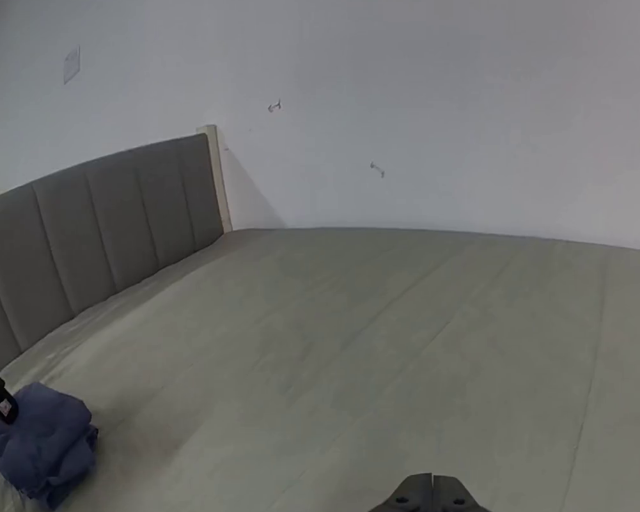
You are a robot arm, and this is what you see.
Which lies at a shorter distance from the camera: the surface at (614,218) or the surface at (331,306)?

the surface at (331,306)

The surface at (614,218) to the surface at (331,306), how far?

77 cm

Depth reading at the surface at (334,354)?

47 cm

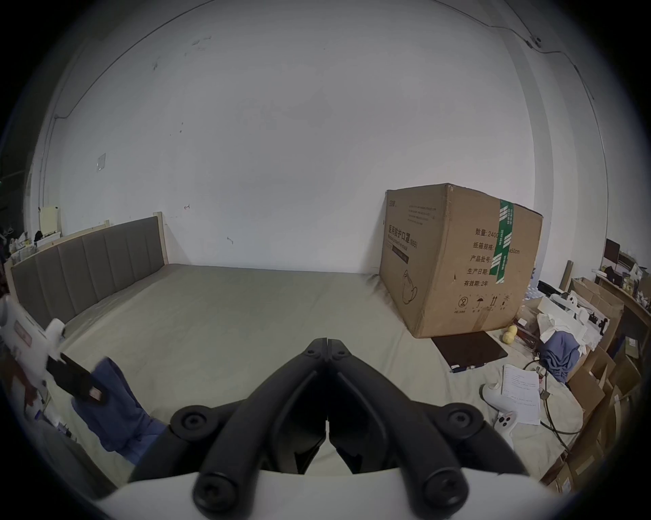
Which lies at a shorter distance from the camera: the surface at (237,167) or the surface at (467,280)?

the surface at (467,280)

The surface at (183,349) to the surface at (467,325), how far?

94 cm

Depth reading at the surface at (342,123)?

89 cm

